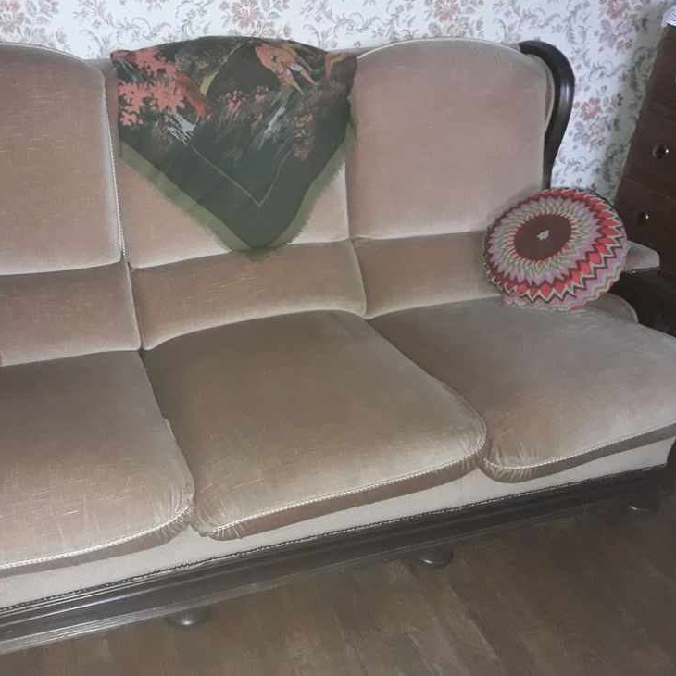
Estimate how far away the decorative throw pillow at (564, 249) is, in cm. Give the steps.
Edge pixels: (483, 249), (628, 249)
Actual span ~ 37.3 cm
Apparent span = 628 - 483 = 145 px
Focal length ~ 750 px
Depth = focal length * actual span / apparent span = 750 * 37.3 / 145 = 192.9 cm
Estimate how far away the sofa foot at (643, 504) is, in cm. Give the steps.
Edge pixels: (627, 502), (660, 502)
Actual span ~ 7.7 cm
Apparent span = 660 - 627 = 33 px
Depth = focal length * actual span / apparent span = 750 * 7.7 / 33 = 175.0 cm
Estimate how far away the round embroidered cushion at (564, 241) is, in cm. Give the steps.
Edge pixels: (483, 249), (628, 249)
Actual span ~ 37.3 cm
Apparent span = 628 - 483 = 145 px
Depth = focal length * actual span / apparent span = 750 * 37.3 / 145 = 192.9 cm
